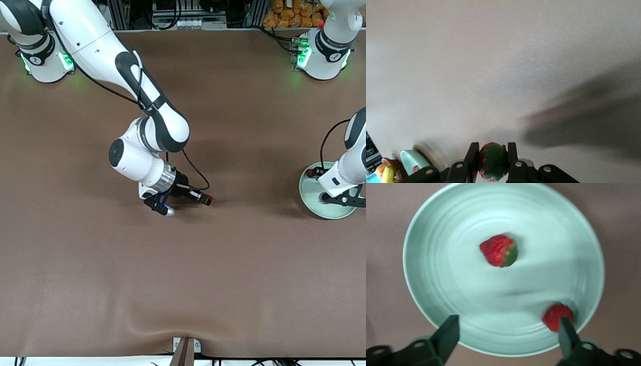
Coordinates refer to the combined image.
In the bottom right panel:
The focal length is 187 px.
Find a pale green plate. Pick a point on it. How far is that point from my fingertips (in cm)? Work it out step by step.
Where the fingertips would meet: pixel (509, 328), depth: about 16.4 cm
Pale green plate: pixel (429, 299), depth: about 21.2 cm
Forward = object depth - fingertip depth = 21.2 - 16.4 = 4.8 cm
Right of the fingertips: about -9.5 cm
Down from the fingertips: about -1.5 cm
Distance = sqrt(forward^2 + right^2 + down^2) = sqrt(4.8^2 + (-9.5)^2 + (-1.5)^2) = 10.7 cm
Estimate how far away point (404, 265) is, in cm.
18.8
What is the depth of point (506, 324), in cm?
23.0
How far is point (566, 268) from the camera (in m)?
0.194
